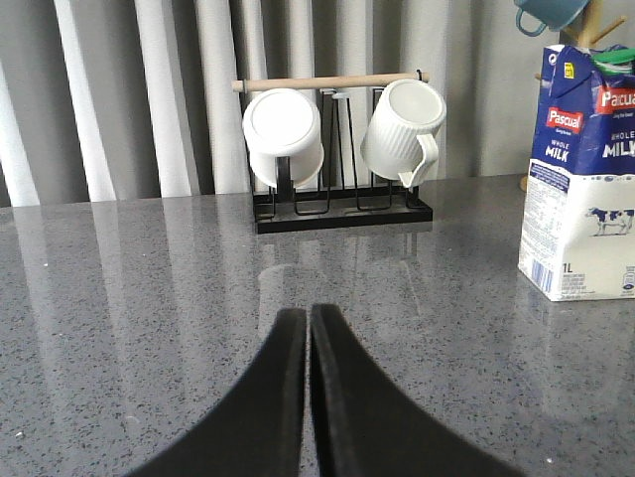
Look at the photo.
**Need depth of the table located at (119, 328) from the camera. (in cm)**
39.2cm

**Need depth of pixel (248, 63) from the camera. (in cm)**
71.2cm

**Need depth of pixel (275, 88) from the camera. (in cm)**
59.5cm

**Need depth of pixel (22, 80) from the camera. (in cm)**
68.9cm

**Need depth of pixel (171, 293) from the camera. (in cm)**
44.5cm

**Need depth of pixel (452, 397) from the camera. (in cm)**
30.4cm

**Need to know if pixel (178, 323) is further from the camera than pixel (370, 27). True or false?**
False

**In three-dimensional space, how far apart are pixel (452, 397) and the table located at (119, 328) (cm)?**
25.9cm

